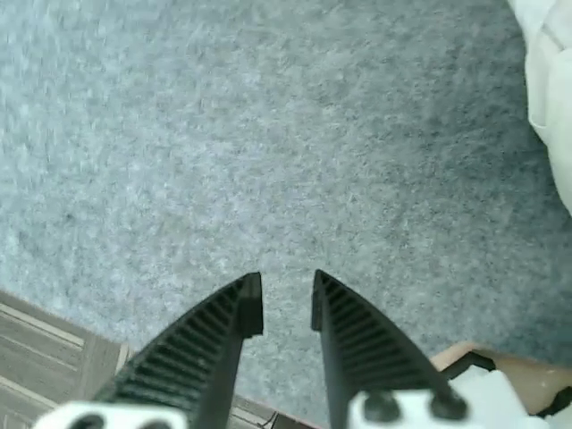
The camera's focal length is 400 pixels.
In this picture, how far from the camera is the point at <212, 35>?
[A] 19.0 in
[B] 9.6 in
[B] 9.6 in
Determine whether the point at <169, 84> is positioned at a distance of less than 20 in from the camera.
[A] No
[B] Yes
[B] Yes
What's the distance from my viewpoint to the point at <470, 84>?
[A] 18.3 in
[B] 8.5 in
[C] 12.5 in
[B] 8.5 in
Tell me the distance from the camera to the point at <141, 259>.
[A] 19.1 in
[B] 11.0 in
[B] 11.0 in
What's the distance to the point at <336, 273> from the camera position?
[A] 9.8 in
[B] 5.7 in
[A] 9.8 in
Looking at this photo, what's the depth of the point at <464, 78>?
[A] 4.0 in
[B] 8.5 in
[B] 8.5 in
